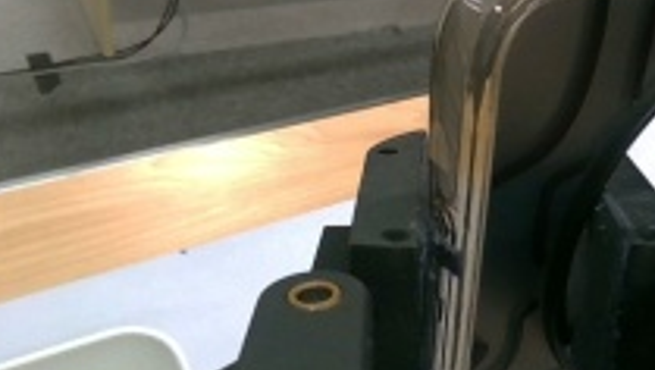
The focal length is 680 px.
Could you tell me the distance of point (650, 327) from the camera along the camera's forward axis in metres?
0.075

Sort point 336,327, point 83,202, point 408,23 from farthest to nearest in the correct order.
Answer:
point 408,23 → point 83,202 → point 336,327

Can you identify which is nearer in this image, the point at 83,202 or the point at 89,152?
the point at 83,202

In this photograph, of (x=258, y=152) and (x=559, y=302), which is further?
(x=258, y=152)

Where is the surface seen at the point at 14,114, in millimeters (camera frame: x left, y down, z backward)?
(654, -150, -1538)

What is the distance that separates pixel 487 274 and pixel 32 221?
412 millimetres

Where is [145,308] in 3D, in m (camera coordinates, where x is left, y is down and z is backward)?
(0.098, 0.068, -0.391)

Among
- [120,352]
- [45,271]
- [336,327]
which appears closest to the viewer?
[336,327]

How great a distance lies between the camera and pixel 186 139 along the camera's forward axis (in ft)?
4.999

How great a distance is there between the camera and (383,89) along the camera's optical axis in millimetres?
1726

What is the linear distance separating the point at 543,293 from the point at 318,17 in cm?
192.0

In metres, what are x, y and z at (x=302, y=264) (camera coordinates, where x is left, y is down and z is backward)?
(0.014, 0.048, -0.420)

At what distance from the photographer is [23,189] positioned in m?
0.461

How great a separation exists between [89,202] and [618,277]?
0.427 metres

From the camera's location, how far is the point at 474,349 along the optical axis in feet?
0.282

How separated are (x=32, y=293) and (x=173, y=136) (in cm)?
114.9

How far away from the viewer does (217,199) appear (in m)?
0.476

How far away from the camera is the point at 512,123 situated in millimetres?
74

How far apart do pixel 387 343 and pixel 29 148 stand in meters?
1.514

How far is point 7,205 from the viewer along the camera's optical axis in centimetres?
45.1

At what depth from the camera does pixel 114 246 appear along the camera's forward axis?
1.433 feet

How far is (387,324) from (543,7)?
0.134ft

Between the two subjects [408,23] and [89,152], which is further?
[408,23]
